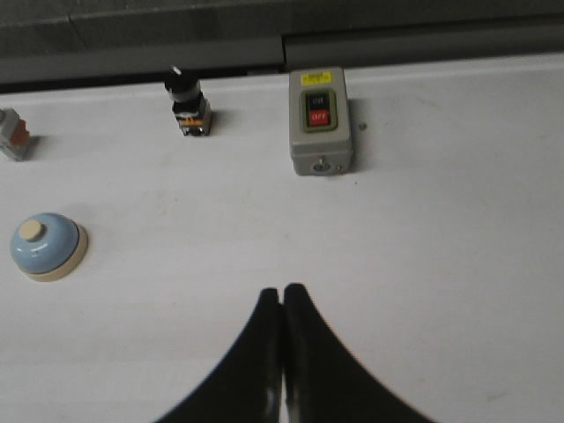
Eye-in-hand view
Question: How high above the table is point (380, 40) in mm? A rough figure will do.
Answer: 33 millimeters

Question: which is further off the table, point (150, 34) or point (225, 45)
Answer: point (150, 34)

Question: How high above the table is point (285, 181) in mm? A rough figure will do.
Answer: 0 millimeters

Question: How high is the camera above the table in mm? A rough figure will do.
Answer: 348 millimeters

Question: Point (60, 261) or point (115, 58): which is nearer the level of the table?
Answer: point (60, 261)

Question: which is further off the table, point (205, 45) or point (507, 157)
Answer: point (205, 45)

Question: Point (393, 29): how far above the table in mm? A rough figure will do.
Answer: 46 millimeters

